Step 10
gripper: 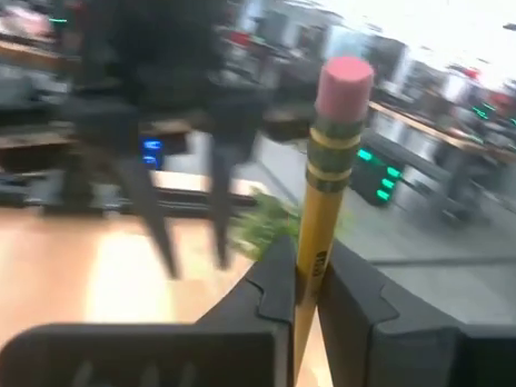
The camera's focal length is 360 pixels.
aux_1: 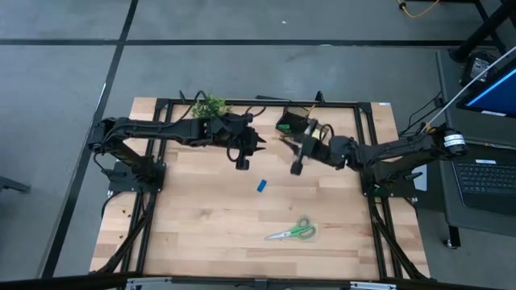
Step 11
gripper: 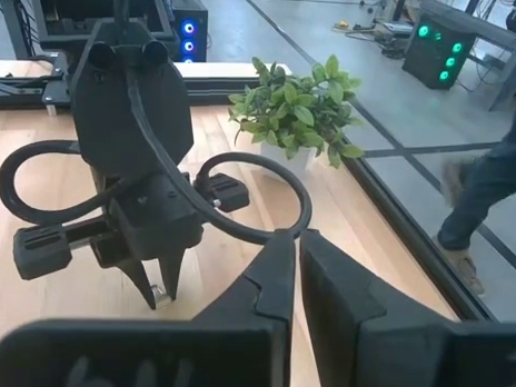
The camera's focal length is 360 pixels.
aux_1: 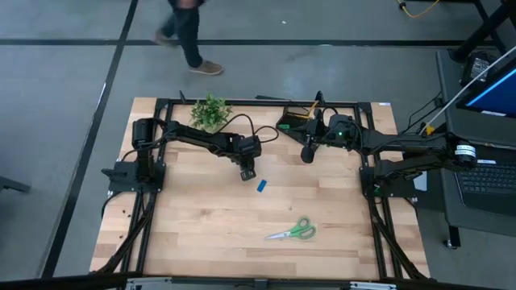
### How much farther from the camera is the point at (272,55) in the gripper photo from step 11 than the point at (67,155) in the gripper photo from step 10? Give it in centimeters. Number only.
311.5

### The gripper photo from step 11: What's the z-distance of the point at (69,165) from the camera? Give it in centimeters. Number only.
46.4

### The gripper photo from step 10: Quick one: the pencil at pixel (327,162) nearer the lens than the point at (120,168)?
yes

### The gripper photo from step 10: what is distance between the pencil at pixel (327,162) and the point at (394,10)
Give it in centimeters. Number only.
506.0

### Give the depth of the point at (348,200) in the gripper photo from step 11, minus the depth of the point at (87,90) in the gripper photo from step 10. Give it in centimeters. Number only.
30.8

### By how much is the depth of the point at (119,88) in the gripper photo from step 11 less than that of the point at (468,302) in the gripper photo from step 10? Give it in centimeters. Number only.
217.4

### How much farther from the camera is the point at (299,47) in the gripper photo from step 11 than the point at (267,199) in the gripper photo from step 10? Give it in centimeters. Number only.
309.1

